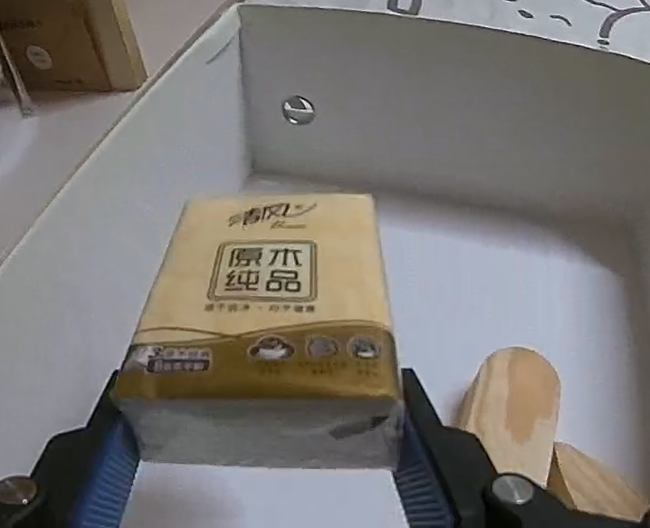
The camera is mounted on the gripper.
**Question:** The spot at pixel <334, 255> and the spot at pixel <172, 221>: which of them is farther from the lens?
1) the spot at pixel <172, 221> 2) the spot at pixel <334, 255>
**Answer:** 1) the spot at pixel <172, 221>

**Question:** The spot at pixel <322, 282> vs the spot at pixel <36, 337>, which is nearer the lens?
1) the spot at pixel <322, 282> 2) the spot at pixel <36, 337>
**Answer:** 1) the spot at pixel <322, 282>

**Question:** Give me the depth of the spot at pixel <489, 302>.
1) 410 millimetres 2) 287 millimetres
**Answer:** 2) 287 millimetres

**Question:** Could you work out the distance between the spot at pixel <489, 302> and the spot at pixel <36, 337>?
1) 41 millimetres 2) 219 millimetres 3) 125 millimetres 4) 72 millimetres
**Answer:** 2) 219 millimetres

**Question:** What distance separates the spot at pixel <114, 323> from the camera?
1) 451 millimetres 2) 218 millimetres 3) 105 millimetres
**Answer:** 2) 218 millimetres

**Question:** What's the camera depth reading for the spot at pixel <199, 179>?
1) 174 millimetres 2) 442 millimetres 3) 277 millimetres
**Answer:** 3) 277 millimetres

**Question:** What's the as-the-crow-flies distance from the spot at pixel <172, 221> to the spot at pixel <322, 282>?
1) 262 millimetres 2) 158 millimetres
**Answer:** 2) 158 millimetres

